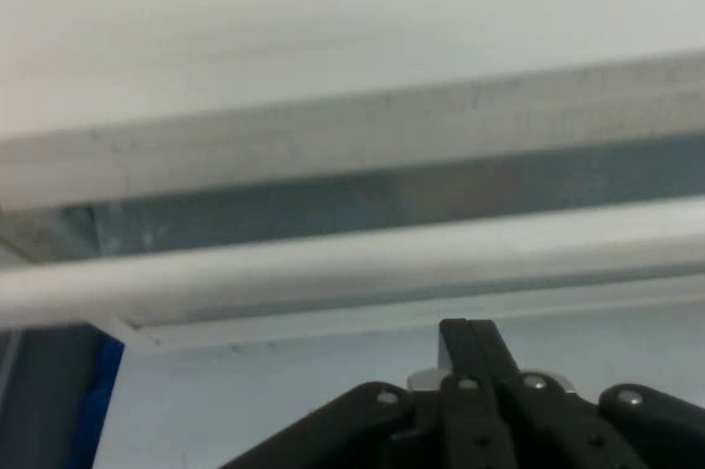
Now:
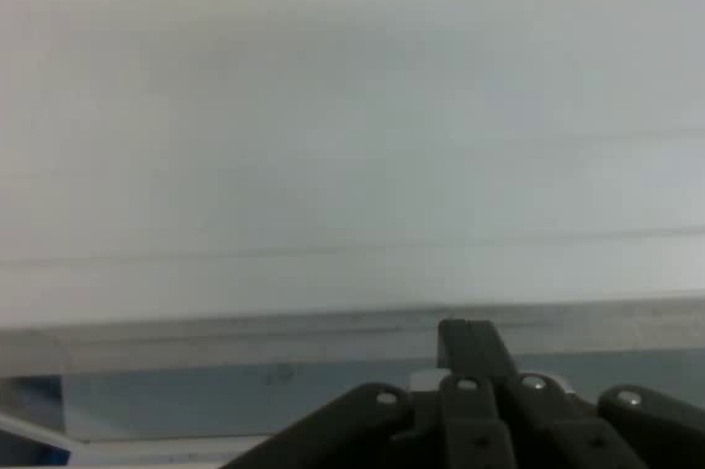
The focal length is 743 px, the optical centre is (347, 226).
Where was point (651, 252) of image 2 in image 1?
[659, 20]
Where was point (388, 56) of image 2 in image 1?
out of view
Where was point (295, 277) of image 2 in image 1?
[326, 70]
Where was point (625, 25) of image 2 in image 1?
out of view
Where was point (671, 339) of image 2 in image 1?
[681, 109]
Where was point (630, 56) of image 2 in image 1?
out of view
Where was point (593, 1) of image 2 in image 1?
out of view
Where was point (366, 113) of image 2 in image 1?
out of view
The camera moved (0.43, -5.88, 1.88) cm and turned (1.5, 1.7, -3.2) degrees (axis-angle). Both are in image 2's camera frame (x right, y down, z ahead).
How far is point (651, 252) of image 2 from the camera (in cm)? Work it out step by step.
Match in image 1: (659, 20)
Lens distortion: small
Without the rotation = (659, 20) rotated by (-1.5, -1.7, 3.2) degrees = (642, 60)
Shift in y = 60 - 252 = -192 px
Pixels from centre = 60 - 226 = -166 px
Depth = (focal length × move down - pixels from centre × move ahead) / shift = (743 × (-5.88) - (-166) × 1.88) / (-192) = (-4368.84 - (-312.08)) / (-192) = -4056.76 / (-192) = 21.1 cm
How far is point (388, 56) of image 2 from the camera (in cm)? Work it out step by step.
Match in image 1: out of view, so can't triangulate
Depth ≈ 24.1 cm
